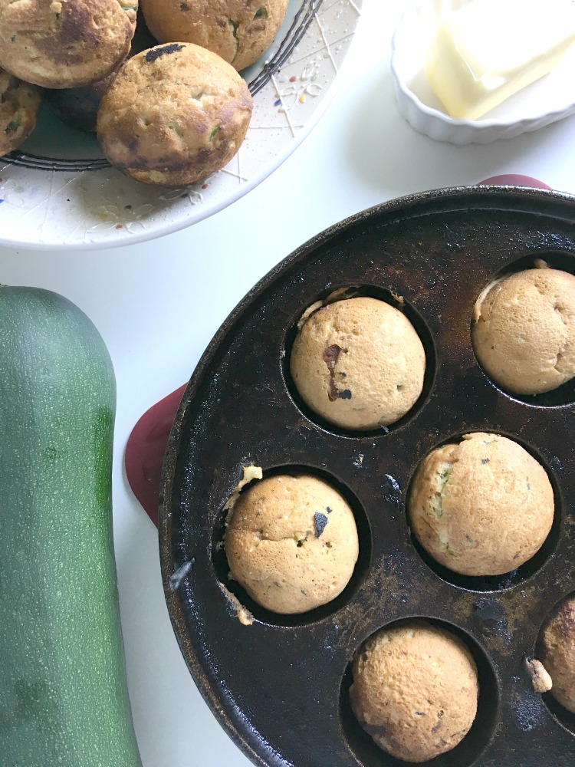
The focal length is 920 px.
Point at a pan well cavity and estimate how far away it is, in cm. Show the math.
Location: (294, 547)
Edges: (248, 611), (340, 481)
Apparent span = sqrt((340 - 248)**2 + (611 - 481)**2) = 159 px
Physical span ~ 5.5 cm
Depth = focal length * physical span / apparent span = 920 * 5.5 / 159 = 31.8 cm
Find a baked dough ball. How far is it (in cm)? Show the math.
Location: (173, 115)
Edges: (101, 146), (245, 84)
Apparent span = sqrt((245 - 101)**2 + (146 - 84)**2) = 157 px
Physical span ~ 4.9 cm
Depth = focal length * physical span / apparent span = 920 * 4.9 / 157 = 28.7 cm
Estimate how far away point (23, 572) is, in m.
0.322
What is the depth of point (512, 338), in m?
0.318
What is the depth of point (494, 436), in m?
0.321
